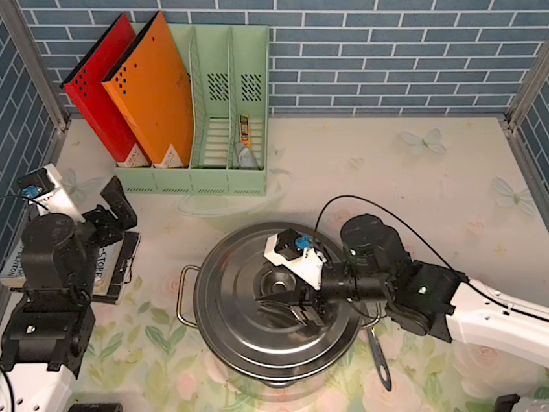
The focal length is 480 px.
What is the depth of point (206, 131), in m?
1.19
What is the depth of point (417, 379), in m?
0.83
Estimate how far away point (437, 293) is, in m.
0.57
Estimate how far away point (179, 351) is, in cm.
85.3
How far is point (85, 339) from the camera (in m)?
0.55
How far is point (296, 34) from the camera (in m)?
1.07
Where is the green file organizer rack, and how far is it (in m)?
(230, 130), 1.163 m
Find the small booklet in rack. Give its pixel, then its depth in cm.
(247, 159), 111.9 cm
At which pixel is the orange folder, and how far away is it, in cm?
(148, 88), 91.7 cm
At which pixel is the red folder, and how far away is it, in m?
(85, 87), 0.887 m
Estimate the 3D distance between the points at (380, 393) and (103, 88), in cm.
72.3
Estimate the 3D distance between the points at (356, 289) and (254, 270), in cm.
17.4
